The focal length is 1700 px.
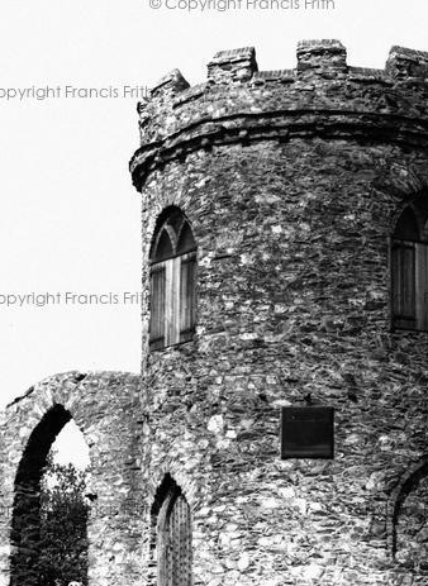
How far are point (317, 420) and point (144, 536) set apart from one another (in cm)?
377

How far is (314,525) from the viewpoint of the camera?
24.0 metres

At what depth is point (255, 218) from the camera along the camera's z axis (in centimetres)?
2508

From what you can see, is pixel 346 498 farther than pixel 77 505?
No

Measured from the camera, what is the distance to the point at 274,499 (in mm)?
24152

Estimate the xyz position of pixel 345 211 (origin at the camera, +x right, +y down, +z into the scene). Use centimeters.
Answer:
(193, -119, 2495)

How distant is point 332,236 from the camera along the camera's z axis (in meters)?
24.9

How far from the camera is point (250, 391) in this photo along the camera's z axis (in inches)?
969

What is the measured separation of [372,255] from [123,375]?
5.02 meters

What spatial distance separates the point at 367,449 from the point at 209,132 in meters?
5.39

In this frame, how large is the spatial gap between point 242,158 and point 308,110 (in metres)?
1.23

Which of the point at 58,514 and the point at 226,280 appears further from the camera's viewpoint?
the point at 58,514

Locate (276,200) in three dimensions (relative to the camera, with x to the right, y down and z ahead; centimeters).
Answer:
(92, -136, 2504)

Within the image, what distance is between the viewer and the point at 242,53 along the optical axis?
25.8 meters

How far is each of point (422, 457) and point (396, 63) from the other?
596 centimetres

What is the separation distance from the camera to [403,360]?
975 inches

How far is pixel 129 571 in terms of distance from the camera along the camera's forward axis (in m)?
26.6

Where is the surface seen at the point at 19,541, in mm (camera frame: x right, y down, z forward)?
(-3272, 4178, 28620)

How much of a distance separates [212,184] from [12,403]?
5937 mm

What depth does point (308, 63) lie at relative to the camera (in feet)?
83.4

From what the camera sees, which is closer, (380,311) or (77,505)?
(380,311)
